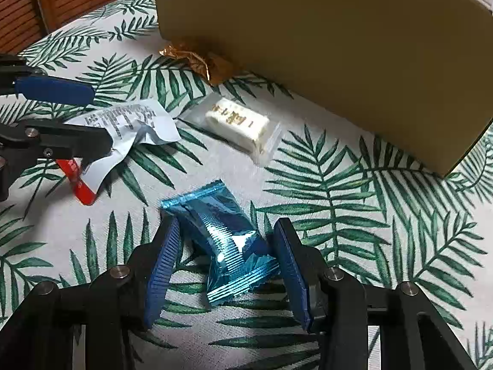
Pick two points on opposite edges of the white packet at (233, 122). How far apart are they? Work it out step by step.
Physical span ≈ 6.1 cm
Opposite edges: (199, 102), (276, 147)
Span in pixels = √((276 − 199)² + (147 − 102)²) = 89 px
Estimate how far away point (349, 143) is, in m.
0.172
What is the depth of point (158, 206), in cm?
14.1
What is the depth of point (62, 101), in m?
0.162
